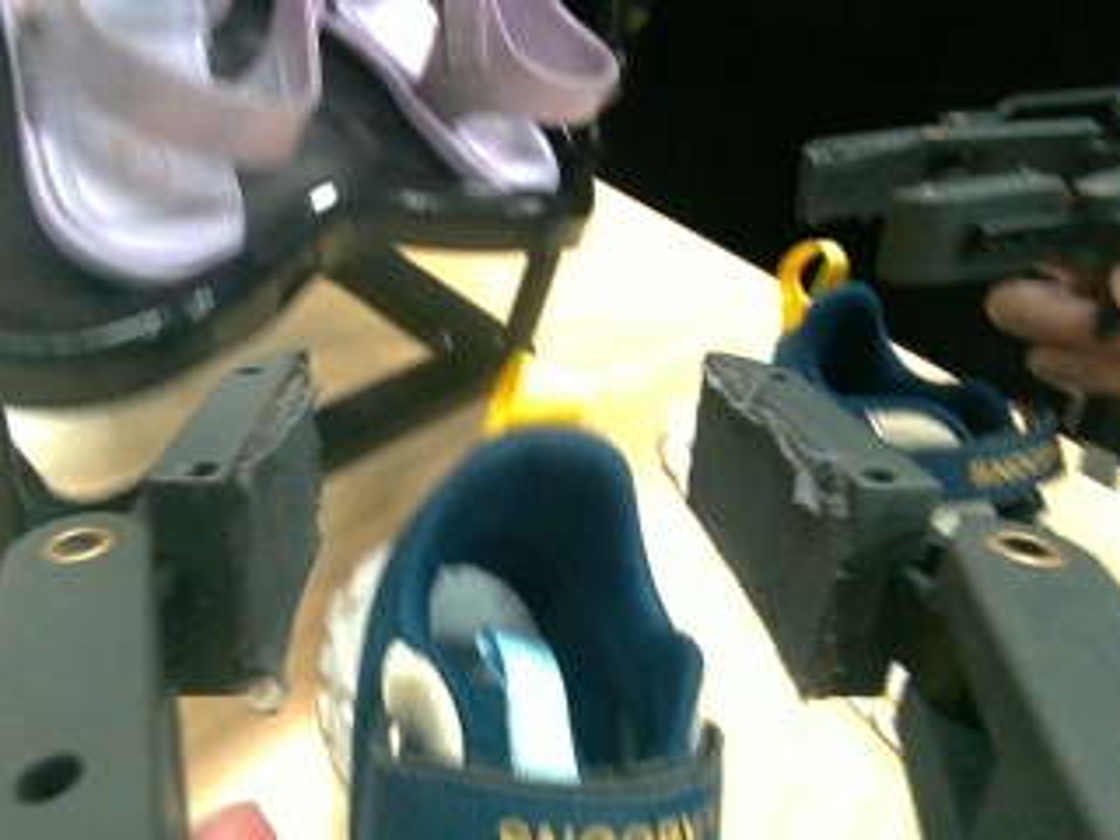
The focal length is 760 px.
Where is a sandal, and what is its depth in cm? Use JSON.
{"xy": [141, 131], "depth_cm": 16.7}
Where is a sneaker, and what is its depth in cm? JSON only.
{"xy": [981, 442], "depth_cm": 24.9}
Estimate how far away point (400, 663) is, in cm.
14.8
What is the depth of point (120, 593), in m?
0.065
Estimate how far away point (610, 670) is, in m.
0.181
